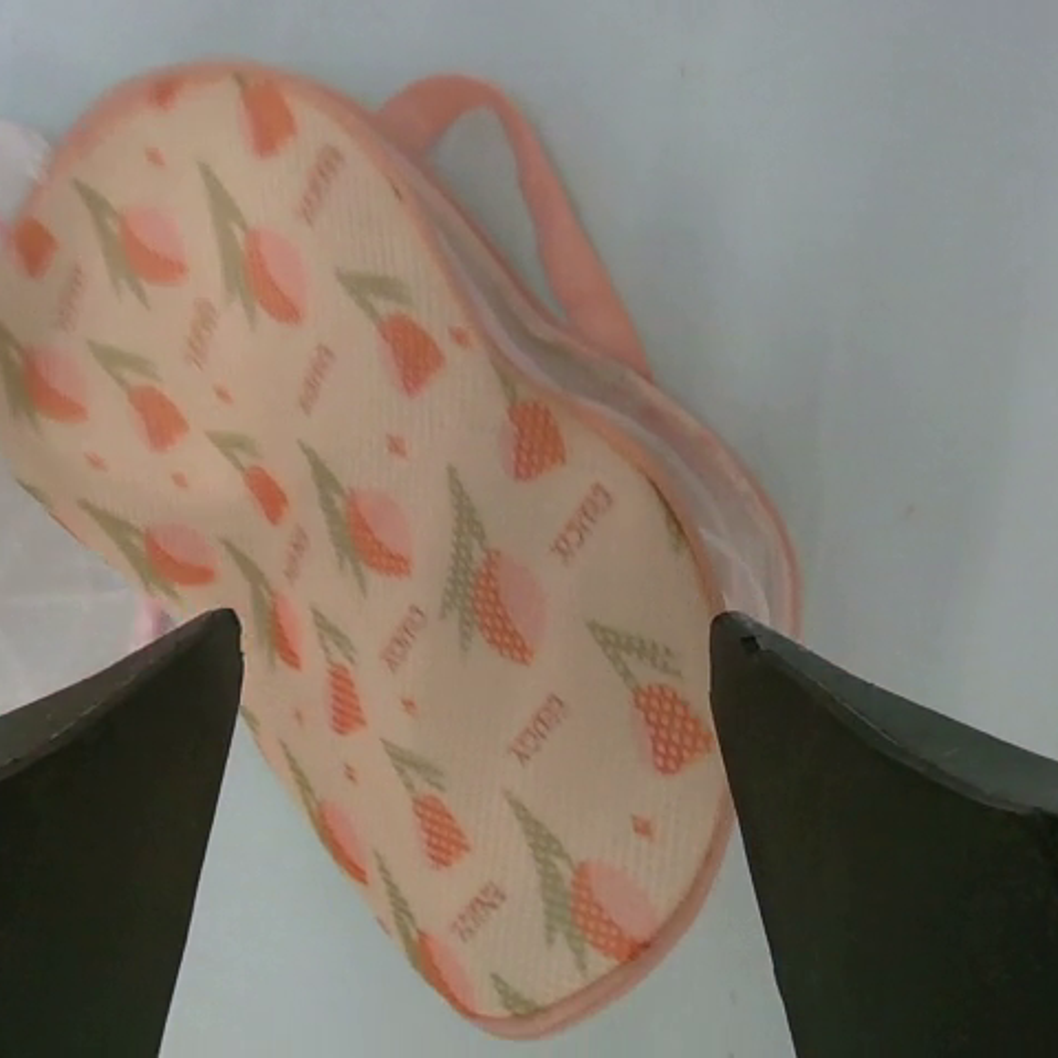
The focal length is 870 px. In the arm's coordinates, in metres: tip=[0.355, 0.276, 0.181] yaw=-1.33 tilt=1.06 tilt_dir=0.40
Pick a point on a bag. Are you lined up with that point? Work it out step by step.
Bag: pixel (272, 373)
Spot straight below the gripper: (564, 643)
Gap right in the image ≈ -0.096 m
Gap up in the image ≈ 0.088 m
Image right, in the arm's axes = (cos(yaw), sin(yaw)) = (cos(-1.33), sin(-1.33)) = (0.238, -0.971)
Image up, in the arm's axes = (-sin(yaw), cos(yaw)) = (0.971, 0.238)
Move = gap right * image right + gap up * image up = -0.096 * (0.238, -0.971) + 0.088 * (0.971, 0.238) = (0.063, 0.114) m
New position = tip + move = (0.355, 0.276) + (0.063, 0.114) = (0.418, 0.390) m
Length of the move = sqrt(0.063^2 + 0.114^2) = 0.130 m
Lined up (within 0.02 m)? 0.130 >= 0.02, so no
